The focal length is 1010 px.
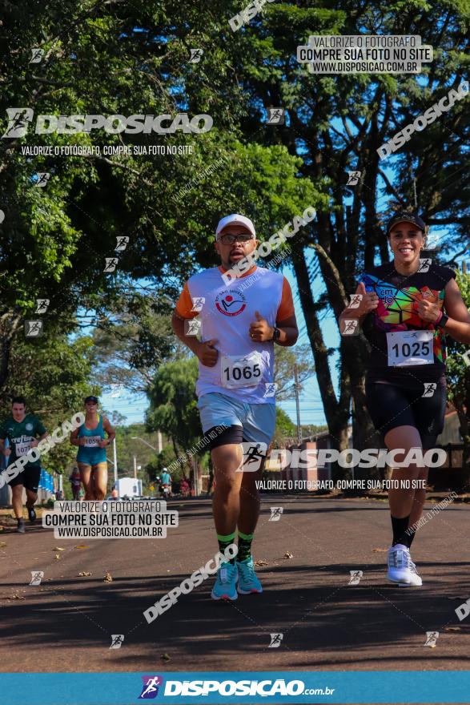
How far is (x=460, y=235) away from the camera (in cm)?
2602

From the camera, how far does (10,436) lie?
13875 millimetres

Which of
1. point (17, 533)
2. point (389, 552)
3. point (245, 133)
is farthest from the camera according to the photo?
point (245, 133)

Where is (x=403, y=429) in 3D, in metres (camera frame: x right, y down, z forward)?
(0.98, 0.45, 5.91)

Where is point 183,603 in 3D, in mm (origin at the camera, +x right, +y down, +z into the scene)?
(-286, 1400, 5633)

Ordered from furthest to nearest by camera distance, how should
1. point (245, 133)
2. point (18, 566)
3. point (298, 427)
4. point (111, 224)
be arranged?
point (298, 427) → point (245, 133) → point (111, 224) → point (18, 566)

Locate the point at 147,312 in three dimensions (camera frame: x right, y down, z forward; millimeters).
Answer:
(-2410, -1095, 27891)

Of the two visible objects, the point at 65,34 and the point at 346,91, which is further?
the point at 346,91

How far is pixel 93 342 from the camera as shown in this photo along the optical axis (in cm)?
4425

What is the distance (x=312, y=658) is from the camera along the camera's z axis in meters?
3.96

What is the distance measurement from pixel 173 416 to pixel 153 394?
197 centimetres

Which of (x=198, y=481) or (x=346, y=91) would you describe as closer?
(x=346, y=91)

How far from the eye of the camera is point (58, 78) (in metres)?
15.6

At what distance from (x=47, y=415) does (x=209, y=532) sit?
126 feet

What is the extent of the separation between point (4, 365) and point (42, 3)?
15.2 m

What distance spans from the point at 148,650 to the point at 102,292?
19.5 metres

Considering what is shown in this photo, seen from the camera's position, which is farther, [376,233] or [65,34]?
[376,233]

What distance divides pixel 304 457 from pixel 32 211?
3861cm

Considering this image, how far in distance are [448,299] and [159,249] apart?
15148mm

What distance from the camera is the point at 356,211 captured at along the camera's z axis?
26547 millimetres

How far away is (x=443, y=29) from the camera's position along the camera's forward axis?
2328 cm

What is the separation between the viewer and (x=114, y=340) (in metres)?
51.5

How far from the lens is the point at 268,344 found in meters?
5.94
